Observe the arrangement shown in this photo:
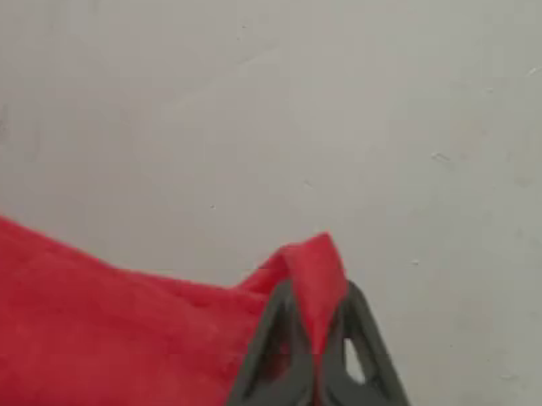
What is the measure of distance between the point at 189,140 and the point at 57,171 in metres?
0.07

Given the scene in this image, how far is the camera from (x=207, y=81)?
1.002 ft

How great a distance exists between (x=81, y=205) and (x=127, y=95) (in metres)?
0.07

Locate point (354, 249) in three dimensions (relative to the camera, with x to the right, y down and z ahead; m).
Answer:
(0.043, 0.024, 0.337)

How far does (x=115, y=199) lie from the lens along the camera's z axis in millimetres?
347

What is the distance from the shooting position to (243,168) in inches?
12.78

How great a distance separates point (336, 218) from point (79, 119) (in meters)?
0.13

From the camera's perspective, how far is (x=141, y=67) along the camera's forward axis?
1.010 ft

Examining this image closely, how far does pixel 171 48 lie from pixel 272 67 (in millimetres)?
46

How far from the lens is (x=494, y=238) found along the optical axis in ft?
1.05

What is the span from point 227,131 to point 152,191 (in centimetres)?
5.4

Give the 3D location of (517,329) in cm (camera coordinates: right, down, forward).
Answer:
(13.2, 6.8, 34.5)

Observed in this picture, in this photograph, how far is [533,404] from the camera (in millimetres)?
369

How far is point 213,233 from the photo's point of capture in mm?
347

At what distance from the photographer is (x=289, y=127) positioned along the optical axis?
1.014 ft

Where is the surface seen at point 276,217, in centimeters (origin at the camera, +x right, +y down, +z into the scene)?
(0.3, 0.8, 33.5)

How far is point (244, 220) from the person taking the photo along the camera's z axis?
0.34 m
